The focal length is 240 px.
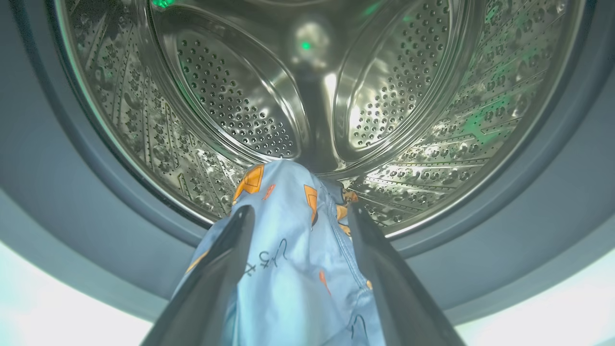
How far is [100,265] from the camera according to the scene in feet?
0.399

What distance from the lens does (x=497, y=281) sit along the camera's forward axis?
0.417 ft

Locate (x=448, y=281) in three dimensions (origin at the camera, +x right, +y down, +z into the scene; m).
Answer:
(0.091, 0.074, 0.149)

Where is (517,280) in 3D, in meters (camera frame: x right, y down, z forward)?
(0.112, 0.061, 0.120)

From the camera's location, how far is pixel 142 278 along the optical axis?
13.9cm

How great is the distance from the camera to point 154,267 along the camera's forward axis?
0.150 metres

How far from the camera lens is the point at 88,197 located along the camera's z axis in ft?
0.448

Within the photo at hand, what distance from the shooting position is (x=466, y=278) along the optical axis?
0.141 metres

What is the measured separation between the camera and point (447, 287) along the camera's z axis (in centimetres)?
14.8

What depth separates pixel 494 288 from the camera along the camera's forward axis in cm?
12.6
